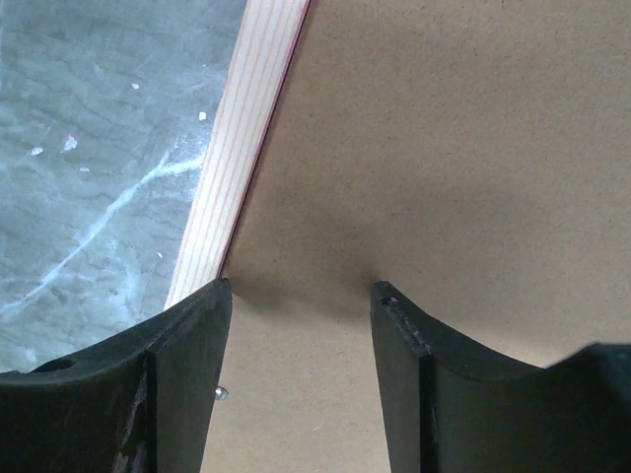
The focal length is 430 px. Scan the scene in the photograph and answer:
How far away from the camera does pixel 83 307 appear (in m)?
0.18

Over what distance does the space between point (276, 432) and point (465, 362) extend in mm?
141

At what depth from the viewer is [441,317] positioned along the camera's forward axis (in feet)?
0.52

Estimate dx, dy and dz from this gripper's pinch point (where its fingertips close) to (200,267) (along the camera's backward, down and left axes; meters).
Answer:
(-0.009, -0.007, 0.037)

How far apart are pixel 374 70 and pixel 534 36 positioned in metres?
0.04

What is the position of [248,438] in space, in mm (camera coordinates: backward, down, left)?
(-195, 92, 30)

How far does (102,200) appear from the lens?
0.16 m

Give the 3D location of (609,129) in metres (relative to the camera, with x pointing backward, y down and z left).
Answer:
(-0.123, -0.031, -0.086)

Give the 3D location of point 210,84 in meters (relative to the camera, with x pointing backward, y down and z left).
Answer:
(-0.136, -0.049, 0.034)

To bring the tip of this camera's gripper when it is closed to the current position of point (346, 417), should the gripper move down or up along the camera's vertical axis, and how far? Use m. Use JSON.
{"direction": "down", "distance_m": 0.060}

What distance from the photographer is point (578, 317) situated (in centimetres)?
15.2

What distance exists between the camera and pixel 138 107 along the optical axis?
14.1 cm

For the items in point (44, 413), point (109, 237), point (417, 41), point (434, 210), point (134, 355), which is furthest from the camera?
point (109, 237)

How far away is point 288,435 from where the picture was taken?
19.2 centimetres

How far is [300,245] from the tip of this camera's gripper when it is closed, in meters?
0.01

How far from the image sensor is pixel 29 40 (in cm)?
13.3

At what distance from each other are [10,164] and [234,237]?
3.36 inches

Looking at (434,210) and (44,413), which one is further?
(434,210)

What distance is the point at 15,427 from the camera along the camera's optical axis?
0.159 feet

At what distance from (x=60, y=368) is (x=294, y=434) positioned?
5.48 inches

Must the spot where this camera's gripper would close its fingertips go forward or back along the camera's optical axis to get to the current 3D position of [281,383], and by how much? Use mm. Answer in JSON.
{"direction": "forward", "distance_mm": 29}

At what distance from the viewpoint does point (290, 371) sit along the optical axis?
175 millimetres

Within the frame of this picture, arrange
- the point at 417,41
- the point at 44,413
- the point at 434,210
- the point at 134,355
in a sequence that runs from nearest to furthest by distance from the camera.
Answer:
the point at 44,413, the point at 134,355, the point at 417,41, the point at 434,210

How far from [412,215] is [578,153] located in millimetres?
52

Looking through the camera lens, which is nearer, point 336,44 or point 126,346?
point 126,346

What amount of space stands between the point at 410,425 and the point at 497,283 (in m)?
0.08

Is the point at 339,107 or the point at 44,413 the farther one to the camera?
the point at 339,107
